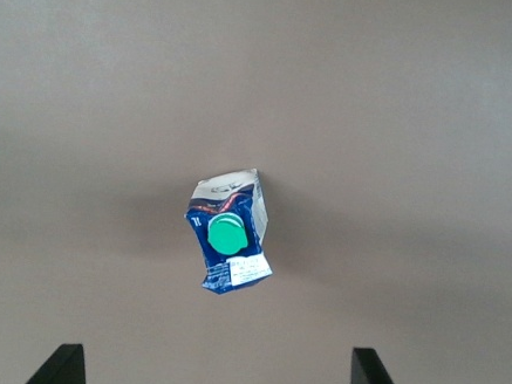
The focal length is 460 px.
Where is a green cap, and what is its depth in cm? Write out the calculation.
Pixel: (227, 235)
Endpoints: (227, 213), (227, 254)
Size in the image = 254 - 213 = 41 px
Real size ~ 3.4 cm
Distance from the camera = focal length * real size / size in the image = 460 * 3.4 / 41 = 38.1 cm
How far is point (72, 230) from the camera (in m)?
0.58
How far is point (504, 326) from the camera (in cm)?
59.0
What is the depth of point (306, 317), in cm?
59.6
